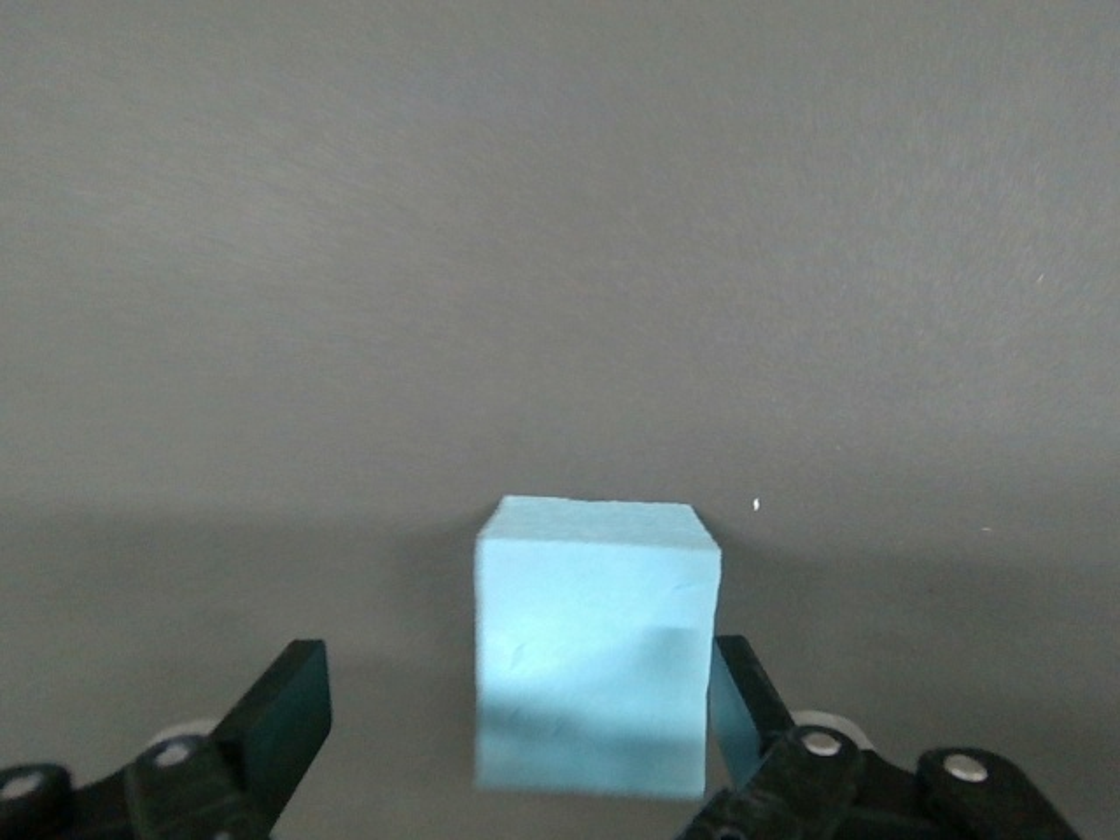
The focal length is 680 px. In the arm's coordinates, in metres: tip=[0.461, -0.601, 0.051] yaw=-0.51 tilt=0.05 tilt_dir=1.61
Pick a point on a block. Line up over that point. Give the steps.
Block: at (595, 639)
Spot straight below the gripper: (524, 674)
Offset right in the image ≈ 0.018 m
Offset up in the image ≈ 0.009 m
Image right, in the arm's axes = (cos(yaw), sin(yaw)) = (cos(-0.51), sin(-0.51)) = (0.873, -0.488)
Image up, in the arm's axes = (-sin(yaw), cos(yaw)) = (0.488, 0.873)
Move = offset right * image right + offset up * image up = 0.018 * (0.873, -0.488) + 0.009 * (0.488, 0.873) = (0.020, -0.001) m
Goal = tip + move = (0.461, -0.601) + (0.020, -0.001) = (0.481, -0.602) m
Length of the move = sqrt(0.020^2 + (-0.001)^2) = 0.02002 m
Already lined up (within 0.02 m)? 0.02002 >= 0.02, so no
